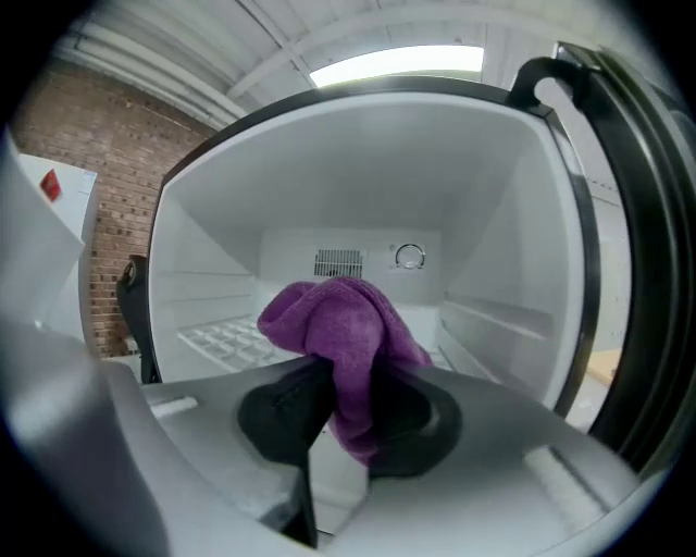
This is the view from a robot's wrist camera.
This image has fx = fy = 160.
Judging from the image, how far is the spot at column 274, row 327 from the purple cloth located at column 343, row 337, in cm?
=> Approximately 4.4 cm.
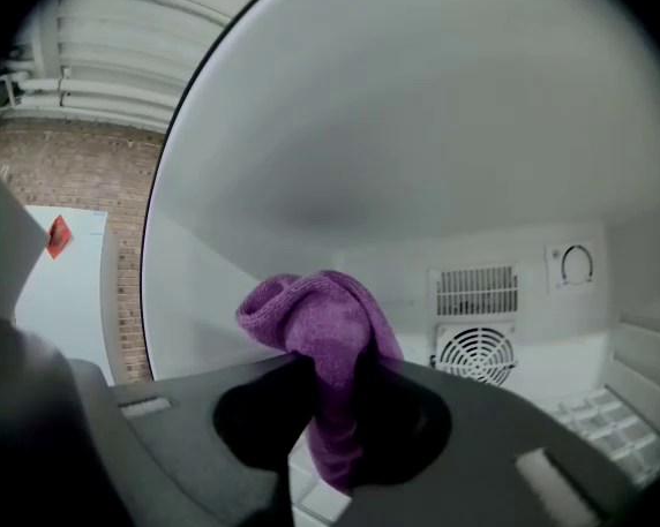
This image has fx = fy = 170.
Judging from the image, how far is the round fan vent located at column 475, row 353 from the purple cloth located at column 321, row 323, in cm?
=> Approximately 16.9 cm.
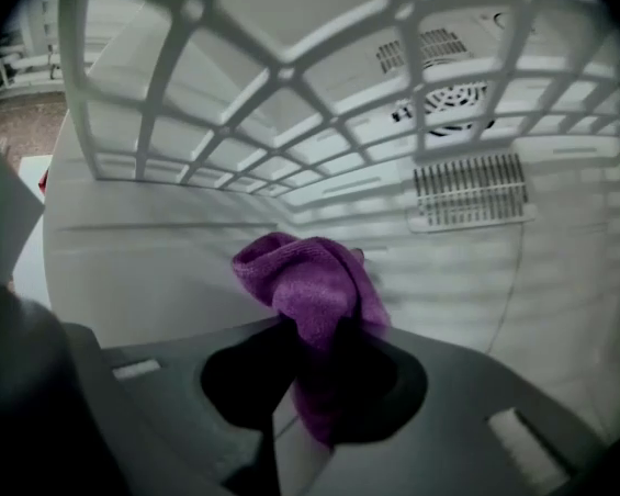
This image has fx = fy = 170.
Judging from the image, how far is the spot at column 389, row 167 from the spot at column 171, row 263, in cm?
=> Approximately 17.9 cm.
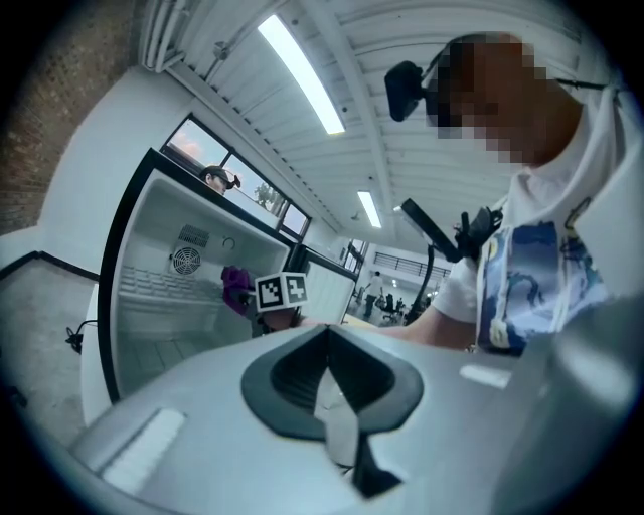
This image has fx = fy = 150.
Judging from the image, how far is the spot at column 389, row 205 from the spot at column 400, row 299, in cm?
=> Approximately 278.2 cm.
